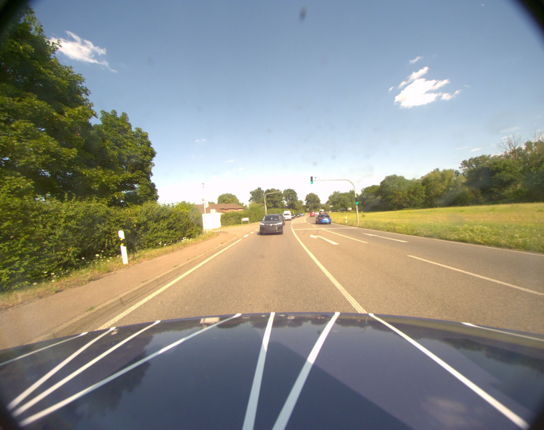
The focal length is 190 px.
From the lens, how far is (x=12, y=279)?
13.0 feet

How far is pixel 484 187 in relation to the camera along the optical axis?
169 ft

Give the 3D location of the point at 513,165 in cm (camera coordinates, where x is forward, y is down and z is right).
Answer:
(4663, -1265, 5857)

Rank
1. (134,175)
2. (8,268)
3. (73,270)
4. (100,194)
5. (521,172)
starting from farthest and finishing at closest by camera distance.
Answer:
1. (521,172)
2. (134,175)
3. (100,194)
4. (73,270)
5. (8,268)

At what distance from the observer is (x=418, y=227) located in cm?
1340

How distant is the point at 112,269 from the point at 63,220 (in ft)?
6.25

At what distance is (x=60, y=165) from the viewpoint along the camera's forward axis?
6108 mm

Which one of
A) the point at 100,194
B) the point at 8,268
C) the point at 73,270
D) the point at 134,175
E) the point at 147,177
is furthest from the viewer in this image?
the point at 147,177

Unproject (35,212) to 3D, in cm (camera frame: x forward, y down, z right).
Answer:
(446, -12, -554)

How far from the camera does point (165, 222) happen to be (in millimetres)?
9649

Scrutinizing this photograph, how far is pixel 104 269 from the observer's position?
5871 mm

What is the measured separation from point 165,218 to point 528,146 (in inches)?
2742

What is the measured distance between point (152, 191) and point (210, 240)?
7.26 meters

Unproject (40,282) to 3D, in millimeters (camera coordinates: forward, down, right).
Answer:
(4381, 1494, -5335)

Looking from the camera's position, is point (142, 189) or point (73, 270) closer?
point (73, 270)

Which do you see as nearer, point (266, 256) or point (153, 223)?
point (266, 256)

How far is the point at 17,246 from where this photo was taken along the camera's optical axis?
401 centimetres

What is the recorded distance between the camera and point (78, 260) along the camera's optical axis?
5.52 meters

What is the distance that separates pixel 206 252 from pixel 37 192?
5.78m

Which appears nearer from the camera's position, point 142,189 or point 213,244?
point 213,244

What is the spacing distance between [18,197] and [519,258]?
14.4m

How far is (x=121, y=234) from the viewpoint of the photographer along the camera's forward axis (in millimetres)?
6747

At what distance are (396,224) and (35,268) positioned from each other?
19.6 meters
